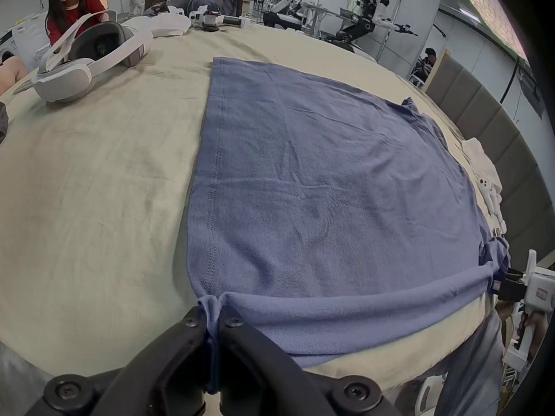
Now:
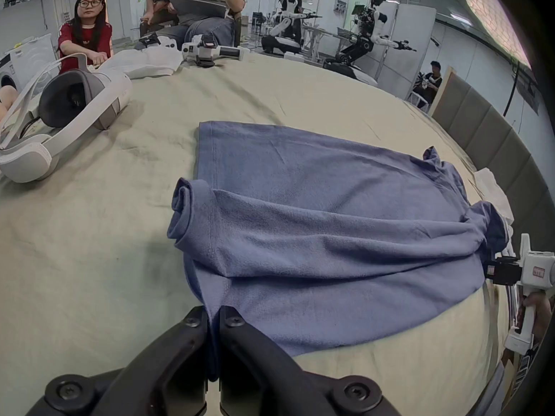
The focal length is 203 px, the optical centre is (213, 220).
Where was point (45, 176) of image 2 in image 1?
[83, 93]
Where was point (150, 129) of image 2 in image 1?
[171, 64]
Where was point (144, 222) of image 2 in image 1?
[174, 106]
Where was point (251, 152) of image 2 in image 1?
[251, 77]
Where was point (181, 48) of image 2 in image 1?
[188, 15]
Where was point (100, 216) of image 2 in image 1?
[137, 106]
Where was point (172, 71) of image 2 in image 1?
[182, 32]
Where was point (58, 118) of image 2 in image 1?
hidden
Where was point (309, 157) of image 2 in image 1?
[295, 83]
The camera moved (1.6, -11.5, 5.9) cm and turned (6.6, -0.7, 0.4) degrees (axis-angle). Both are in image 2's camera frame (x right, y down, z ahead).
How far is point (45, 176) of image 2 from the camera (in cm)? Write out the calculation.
Same point in image 1: (83, 93)
Lens distortion: too large to triangulate
Depth ≈ 21.4 cm
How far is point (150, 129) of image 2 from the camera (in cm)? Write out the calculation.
Same point in image 1: (171, 64)
Lens distortion: too large to triangulate
Depth ≈ 26.5 cm
